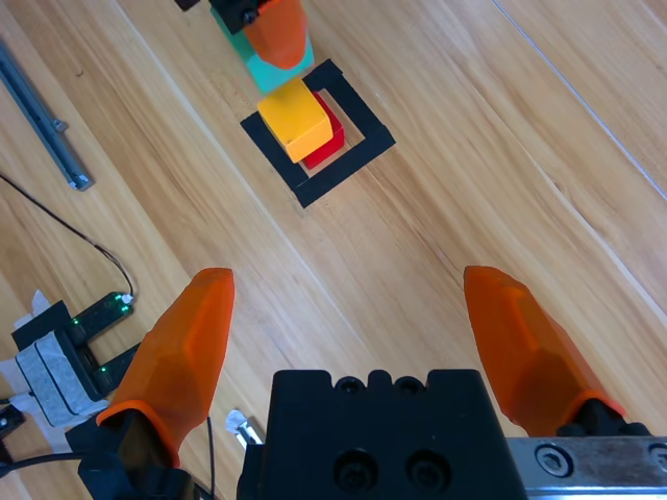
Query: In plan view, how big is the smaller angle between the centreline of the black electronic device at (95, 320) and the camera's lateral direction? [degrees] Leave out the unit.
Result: 34
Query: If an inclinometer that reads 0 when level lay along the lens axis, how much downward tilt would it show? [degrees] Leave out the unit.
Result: 83
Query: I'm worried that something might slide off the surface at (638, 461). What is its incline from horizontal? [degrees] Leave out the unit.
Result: 49
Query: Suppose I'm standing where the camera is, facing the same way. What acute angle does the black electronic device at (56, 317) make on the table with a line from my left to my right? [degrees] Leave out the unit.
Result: 32
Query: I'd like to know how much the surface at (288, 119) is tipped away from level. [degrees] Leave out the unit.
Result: 1
